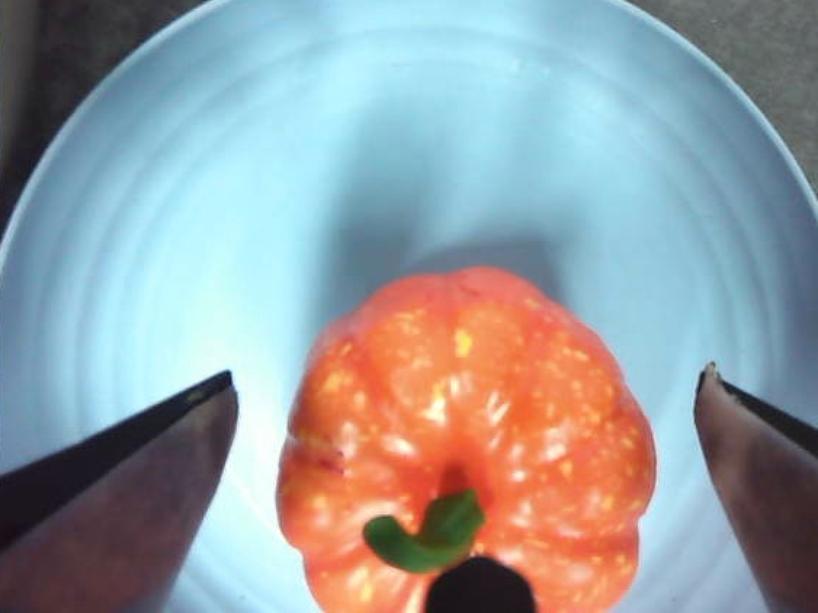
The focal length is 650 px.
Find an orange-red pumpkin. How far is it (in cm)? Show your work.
Position in the image: (467, 439)
Edges: (289, 440), (651, 440)
Span in the image = 651 - 289 = 362 px
Actual span: about 7.0 cm
Distance = focal length * actual span / span in the image = 650 * 7.0 / 362 = 12.6 cm
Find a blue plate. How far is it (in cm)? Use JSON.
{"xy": [429, 105], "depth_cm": 17.2}
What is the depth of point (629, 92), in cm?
16.4
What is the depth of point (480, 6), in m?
0.158
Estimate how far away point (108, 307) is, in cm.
16.9
